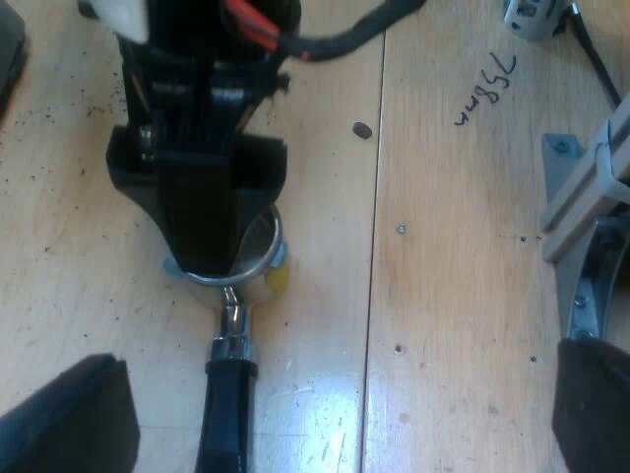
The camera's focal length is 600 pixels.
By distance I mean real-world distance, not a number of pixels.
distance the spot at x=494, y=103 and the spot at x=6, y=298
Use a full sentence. The distance from the spot at x=494, y=103 to the spot at x=6, y=298 is 31.1 centimetres.
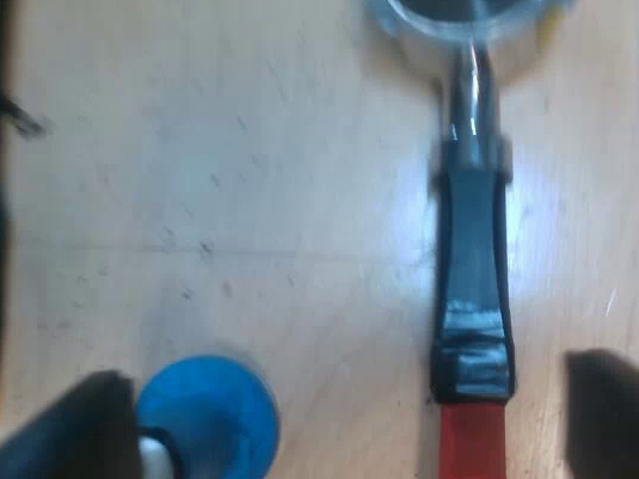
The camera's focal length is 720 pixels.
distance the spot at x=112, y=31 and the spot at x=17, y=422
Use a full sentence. The distance from the spot at x=112, y=31 to the spot at x=17, y=422 is 14.8 centimetres.
